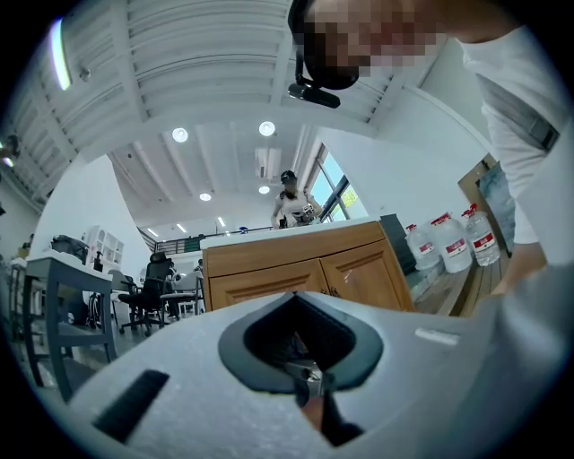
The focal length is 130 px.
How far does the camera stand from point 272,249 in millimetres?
339

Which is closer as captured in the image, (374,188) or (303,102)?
(303,102)

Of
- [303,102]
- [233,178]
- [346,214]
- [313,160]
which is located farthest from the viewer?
[233,178]

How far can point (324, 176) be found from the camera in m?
4.704

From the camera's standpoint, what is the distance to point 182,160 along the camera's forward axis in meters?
4.357

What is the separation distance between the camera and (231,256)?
1.018 feet

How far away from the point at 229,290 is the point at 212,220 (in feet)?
24.512

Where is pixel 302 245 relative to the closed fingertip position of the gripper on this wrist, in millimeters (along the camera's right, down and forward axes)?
(25, -7, 250)

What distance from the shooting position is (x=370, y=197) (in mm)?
2660

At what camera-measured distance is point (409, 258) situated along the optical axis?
1.468 metres

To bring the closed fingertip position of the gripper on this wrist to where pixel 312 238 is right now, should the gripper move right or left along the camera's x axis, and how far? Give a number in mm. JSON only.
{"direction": "right", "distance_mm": 54}

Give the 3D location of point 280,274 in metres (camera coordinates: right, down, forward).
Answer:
(-0.025, 0.114, 0.316)

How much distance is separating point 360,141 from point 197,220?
7.682m

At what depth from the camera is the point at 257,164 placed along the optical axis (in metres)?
5.231

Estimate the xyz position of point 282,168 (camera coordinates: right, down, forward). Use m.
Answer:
(-0.380, -2.719, 5.828)

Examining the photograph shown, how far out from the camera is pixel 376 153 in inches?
88.68

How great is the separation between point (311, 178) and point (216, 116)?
4.742 m

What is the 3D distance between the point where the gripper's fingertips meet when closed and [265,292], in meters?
0.218

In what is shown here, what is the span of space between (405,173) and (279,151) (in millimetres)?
4469

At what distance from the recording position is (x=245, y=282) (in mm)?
291

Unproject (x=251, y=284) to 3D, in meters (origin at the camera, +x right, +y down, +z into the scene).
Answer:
(-0.090, 0.132, 0.293)

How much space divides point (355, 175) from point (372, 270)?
3.209 m

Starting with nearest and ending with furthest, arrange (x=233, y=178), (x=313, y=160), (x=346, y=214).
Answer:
(x=346, y=214) → (x=313, y=160) → (x=233, y=178)

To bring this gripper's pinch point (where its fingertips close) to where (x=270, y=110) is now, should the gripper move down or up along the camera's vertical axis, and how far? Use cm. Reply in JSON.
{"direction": "up", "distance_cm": 166.1}

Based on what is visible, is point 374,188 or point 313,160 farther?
point 313,160

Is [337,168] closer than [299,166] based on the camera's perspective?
Yes

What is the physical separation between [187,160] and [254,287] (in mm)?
6620
